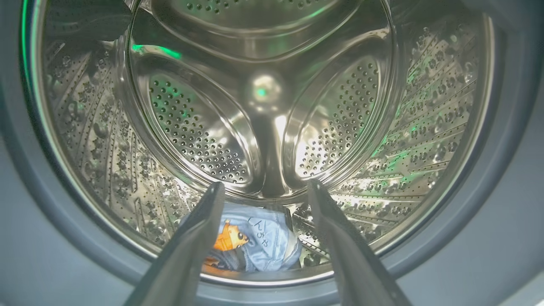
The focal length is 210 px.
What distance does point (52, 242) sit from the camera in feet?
0.386

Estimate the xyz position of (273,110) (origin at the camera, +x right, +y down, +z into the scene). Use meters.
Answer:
(0.003, -0.104, 0.395)

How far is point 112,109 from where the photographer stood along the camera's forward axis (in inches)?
12.60

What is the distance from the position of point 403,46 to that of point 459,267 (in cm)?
35.0

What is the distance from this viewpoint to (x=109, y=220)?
0.164 meters

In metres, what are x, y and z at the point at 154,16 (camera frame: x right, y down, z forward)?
(-0.184, -0.235, 0.317)

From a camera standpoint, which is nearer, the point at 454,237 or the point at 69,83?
the point at 454,237

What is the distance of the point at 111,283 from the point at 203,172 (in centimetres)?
32.7

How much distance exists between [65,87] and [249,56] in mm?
258

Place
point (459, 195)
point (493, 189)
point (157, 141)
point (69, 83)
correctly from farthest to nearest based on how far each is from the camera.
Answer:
point (157, 141)
point (69, 83)
point (459, 195)
point (493, 189)

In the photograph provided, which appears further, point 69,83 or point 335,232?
point 69,83

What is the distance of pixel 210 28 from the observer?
1.100 ft

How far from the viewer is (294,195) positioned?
480 millimetres

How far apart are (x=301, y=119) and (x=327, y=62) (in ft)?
0.363

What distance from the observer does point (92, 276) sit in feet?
0.430

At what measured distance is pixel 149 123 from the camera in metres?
0.394

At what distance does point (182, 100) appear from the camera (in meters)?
0.388

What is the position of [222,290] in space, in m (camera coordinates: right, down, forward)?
(-0.044, 0.114, 0.188)

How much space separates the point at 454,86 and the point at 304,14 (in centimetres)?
24.1

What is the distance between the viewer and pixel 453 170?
167mm

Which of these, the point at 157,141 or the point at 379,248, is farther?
the point at 157,141

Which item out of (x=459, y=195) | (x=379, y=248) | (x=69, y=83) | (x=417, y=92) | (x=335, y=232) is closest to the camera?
(x=335, y=232)

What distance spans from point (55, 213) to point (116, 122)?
0.249 m
